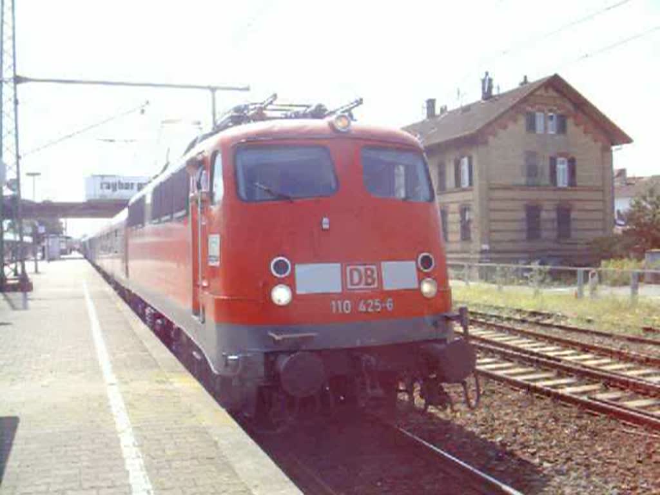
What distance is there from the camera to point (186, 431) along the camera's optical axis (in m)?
6.39

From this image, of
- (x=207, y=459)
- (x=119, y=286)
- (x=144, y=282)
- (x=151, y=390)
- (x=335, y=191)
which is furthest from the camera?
(x=119, y=286)

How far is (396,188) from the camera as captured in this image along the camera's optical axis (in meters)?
7.27

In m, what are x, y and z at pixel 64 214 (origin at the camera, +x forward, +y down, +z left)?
(65.00, -2.76, 22.58)

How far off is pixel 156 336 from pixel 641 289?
11897 millimetres

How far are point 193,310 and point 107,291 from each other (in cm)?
1995

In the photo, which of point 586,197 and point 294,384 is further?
point 586,197

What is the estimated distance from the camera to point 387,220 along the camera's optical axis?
701 cm

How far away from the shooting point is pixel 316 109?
8.37m

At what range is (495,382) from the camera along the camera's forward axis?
998 centimetres

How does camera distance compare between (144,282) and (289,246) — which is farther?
(144,282)

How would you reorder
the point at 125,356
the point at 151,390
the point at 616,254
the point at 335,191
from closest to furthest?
the point at 335,191 → the point at 151,390 → the point at 125,356 → the point at 616,254

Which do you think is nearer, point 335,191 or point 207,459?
point 207,459

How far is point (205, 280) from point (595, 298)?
48.6 ft

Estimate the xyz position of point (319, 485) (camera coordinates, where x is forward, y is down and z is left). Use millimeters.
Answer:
(6160, 1917, 86)

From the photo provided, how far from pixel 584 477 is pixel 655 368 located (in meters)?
5.30

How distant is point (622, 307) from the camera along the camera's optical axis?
18.0 m

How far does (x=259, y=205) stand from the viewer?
6707 millimetres

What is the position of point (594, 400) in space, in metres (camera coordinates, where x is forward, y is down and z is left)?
(8.60, 1.72, -2.97)

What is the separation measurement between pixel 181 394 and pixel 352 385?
1.95m

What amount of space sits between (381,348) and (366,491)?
4.33ft

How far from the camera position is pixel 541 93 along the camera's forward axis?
36.9 m

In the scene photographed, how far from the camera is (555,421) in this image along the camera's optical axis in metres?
7.92
